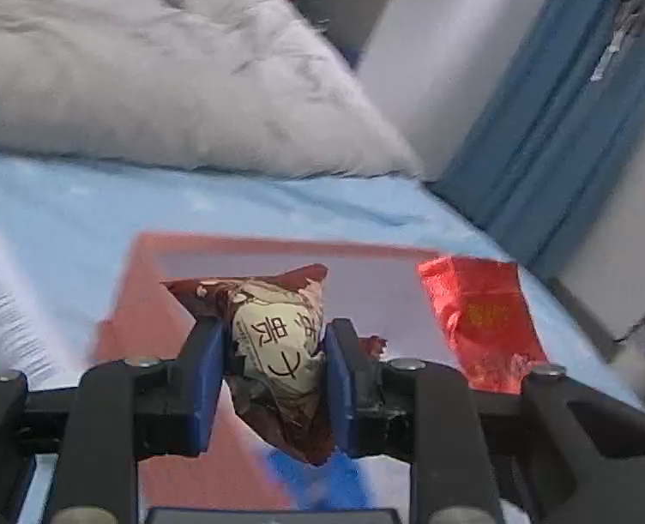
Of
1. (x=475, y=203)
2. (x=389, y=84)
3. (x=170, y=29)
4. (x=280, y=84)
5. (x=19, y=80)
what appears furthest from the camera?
(x=475, y=203)

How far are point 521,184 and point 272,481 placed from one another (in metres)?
2.301

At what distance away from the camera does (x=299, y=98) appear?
1.029 metres

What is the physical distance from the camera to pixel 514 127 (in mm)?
2495

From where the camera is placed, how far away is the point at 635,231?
225.2cm

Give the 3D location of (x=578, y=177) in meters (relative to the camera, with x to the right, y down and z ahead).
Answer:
(0.970, -0.298, 2.283)

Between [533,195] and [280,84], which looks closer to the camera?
[280,84]

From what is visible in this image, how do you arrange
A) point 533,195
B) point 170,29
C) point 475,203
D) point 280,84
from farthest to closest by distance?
1. point 475,203
2. point 533,195
3. point 280,84
4. point 170,29

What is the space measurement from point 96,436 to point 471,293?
14.4 cm

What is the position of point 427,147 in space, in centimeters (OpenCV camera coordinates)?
(42.0, -45.0, 251.1)

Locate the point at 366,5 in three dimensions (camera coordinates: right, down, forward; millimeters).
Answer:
(153, -834, 1990)

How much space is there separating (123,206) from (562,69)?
2132 mm

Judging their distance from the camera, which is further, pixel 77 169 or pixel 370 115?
pixel 370 115

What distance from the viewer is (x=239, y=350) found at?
14.2 centimetres

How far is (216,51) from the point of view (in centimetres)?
100.0

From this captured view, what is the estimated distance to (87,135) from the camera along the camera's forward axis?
2.083 feet

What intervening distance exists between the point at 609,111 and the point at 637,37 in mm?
298

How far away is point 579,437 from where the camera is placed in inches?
3.16

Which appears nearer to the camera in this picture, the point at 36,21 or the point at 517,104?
the point at 36,21

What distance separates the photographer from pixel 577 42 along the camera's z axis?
88.05 inches

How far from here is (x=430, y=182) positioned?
269.6 cm

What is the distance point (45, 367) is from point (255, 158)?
0.477 meters

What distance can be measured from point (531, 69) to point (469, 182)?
0.537 m
